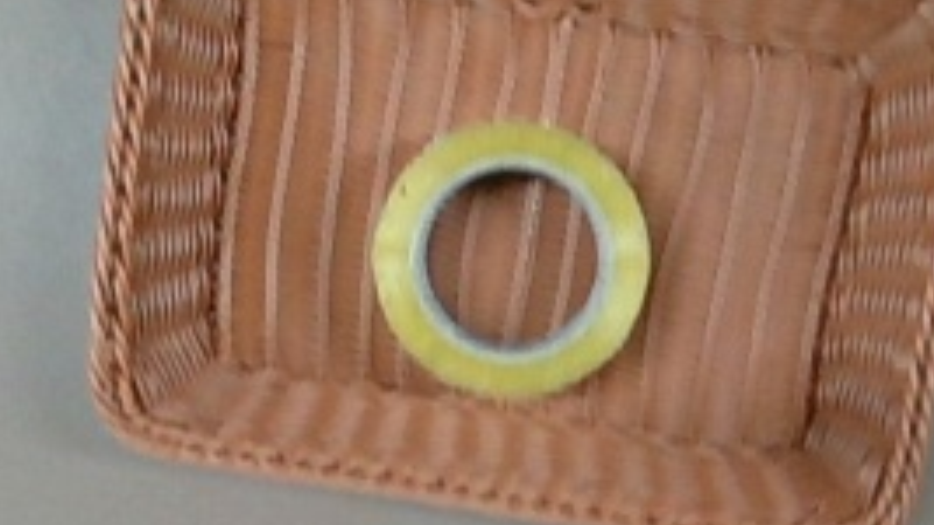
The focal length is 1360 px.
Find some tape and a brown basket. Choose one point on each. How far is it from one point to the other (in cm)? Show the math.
Tape: pixel (456, 159), depth ≈ 55.8 cm
Brown basket: pixel (330, 8), depth ≈ 59.0 cm
Difference in the image plane ≈ 9.2 cm
Depth difference = 59.0 − 55.8 = 3.2 cm
Straight-line distance = √(difference in the image plane² + depth difference²) = √(9.2² + 3.2²) = 9.7 cm
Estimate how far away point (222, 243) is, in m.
0.61
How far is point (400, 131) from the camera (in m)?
0.60
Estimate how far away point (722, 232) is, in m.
0.60
